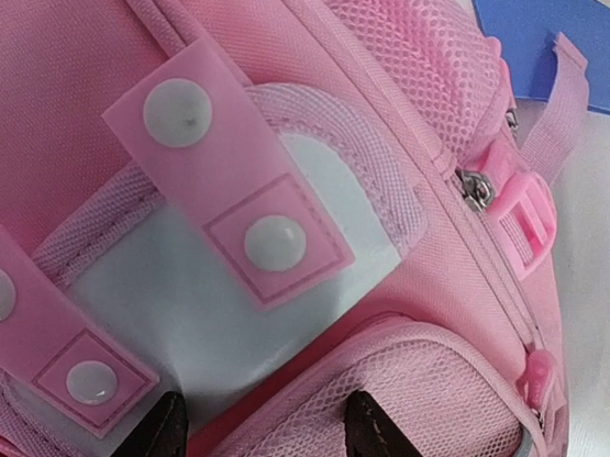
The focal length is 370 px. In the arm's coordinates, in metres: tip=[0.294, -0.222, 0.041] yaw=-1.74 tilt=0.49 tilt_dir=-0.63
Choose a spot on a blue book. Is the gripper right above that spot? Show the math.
Blue book: at (523, 3)
Spot straight below the gripper: (272, 406)
Offset right in the picture ~ 0.160 m
Offset up in the picture ~ 0.175 m
Picture right, in the arm's axes = (cos(yaw), sin(yaw)) = (cos(-1.74), sin(-1.74)) = (-0.168, -0.986)
Picture up, in the arm's axes = (-sin(yaw), cos(yaw)) = (0.986, -0.168)
Move = offset right * picture right + offset up * picture up = 0.160 * (-0.168, -0.986) + 0.175 * (0.986, -0.168) = (0.146, -0.187) m
Goal = tip + move = (0.294, -0.222) + (0.146, -0.187) = (0.440, -0.409) m
Distance to move = sqrt(0.146**2 + (-0.187)**2) = 0.237 m
Lined up (within 0.02 m)? 0.237 >= 0.02, so no
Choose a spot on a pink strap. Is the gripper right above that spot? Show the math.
Pink strap: at (552, 138)
Spot straight below the gripper: (272, 406)
Offset right in the picture ~ 0.154 m
Offset up in the picture ~ 0.091 m
Picture right, in the arm's axes = (cos(yaw), sin(yaw)) = (cos(-1.74), sin(-1.74)) = (-0.168, -0.986)
Picture up, in the arm's axes = (-sin(yaw), cos(yaw)) = (0.986, -0.168)
Move = offset right * picture right + offset up * picture up = 0.154 * (-0.168, -0.986) + 0.091 * (0.986, -0.168) = (0.064, -0.167) m
Goal = tip + move = (0.294, -0.222) + (0.064, -0.167) = (0.358, -0.389) m
Distance to move = sqrt(0.064**2 + (-0.167)**2) = 0.179 m
Lined up (within 0.02 m)? 0.179 >= 0.02, so no
